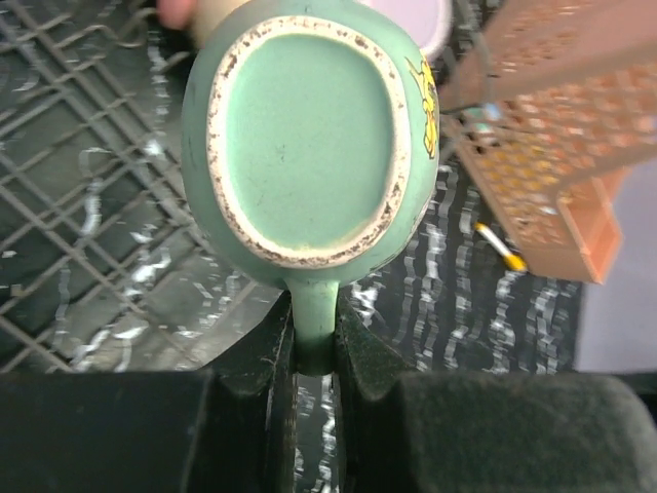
What is the distance between the camera and the point at (118, 175)? No need to be exact.
Answer:
11 inches
What is the distance between the camera and the point at (103, 232)? No need to be exact.
Answer:
11 inches
What is the distance between the camera and the point at (322, 174)? No need to be exact.
Answer:
4 inches
What is the distance between the camera and the point at (644, 119)? No need to be exact.
Answer:
13 inches
What is the distance between the camera and the point at (272, 296)? No need to be exact.
Answer:
14 inches
What is the distance between the camera and the point at (187, 266)? No need to be exact.
Answer:
13 inches
